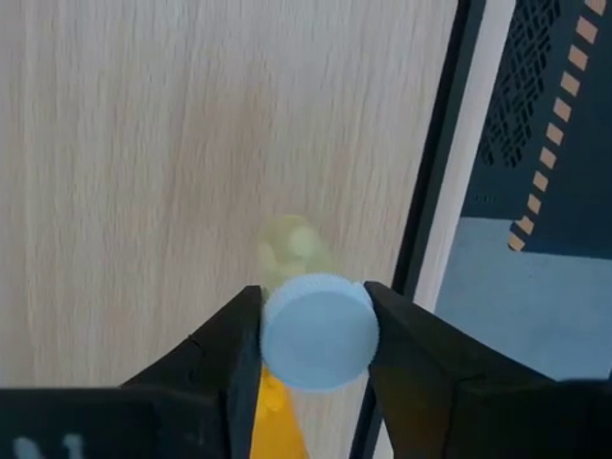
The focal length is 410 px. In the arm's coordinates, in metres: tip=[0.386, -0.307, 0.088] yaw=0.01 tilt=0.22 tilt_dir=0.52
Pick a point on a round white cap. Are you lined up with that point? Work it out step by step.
Round white cap: pixel (318, 334)
Where the gripper would land: (307, 301)
Gap right in the picture ≈ -0.005 m (as if seen from straight overhead; perspective puts the point's pixel right of the landing spot)
Gap up in the picture ≈ 0.004 m
Picture right, in the arm's axes = (cos(yaw), sin(yaw)) = (cos(0.01), sin(0.01)) = (1.000, 0.010)
Picture up, in the arm's axes = (-sin(yaw), cos(yaw)) = (-0.010, 1.000)
Move = gap right * picture right + gap up * picture up = -0.005 * (1.000, 0.010) + 0.004 * (-0.010, 1.000) = (-0.005, 0.004) m
Goal = tip + move = (0.386, -0.307) + (-0.005, 0.004) = (0.381, -0.303) m
Length of the move = sqrt((-0.005)^2 + 0.004^2) = 0.006 m
Lined up (within 0.02 m)? 0.006 < 0.02, so yes
